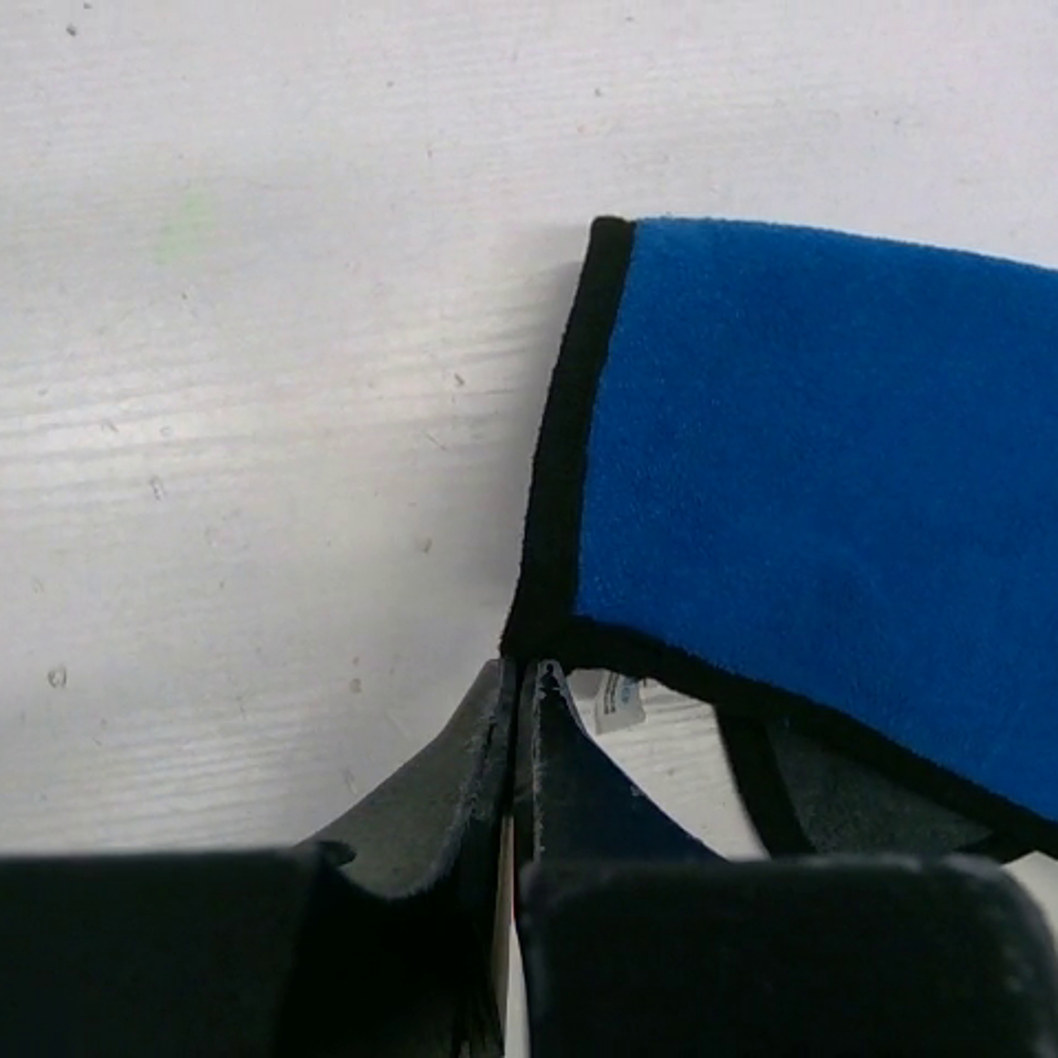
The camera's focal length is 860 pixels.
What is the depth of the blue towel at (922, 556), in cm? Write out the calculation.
True span ~ 12.2 cm
Edges: (885, 772), (974, 256)
Span in pixels = sqrt((974 - 885)**2 + (772 - 256)**2) = 524 px
Distance from the camera = focal length * true span / span in pixels = 860 * 12.2 / 524 = 20.0 cm
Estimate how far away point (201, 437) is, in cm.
19.4
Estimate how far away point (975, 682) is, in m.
0.202
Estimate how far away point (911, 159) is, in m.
0.224
